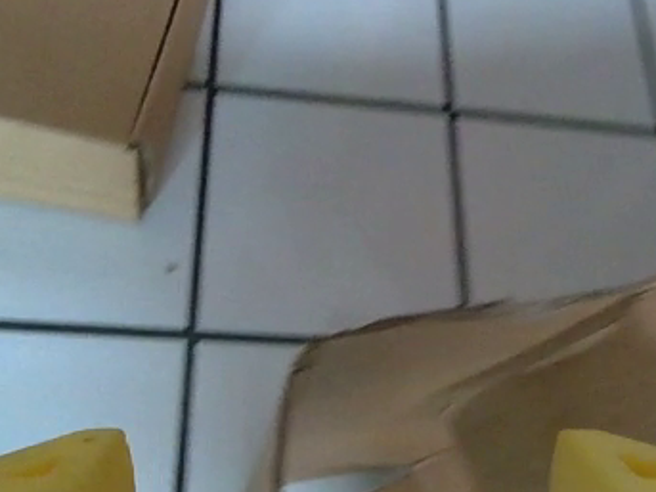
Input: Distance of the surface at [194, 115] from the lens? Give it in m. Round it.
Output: 0.29m
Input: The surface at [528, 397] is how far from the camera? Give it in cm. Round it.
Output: 16cm
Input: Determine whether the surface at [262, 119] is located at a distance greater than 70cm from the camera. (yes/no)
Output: No
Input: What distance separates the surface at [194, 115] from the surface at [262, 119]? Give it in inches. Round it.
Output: 1in
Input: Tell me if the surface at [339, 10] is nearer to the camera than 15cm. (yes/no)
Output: No
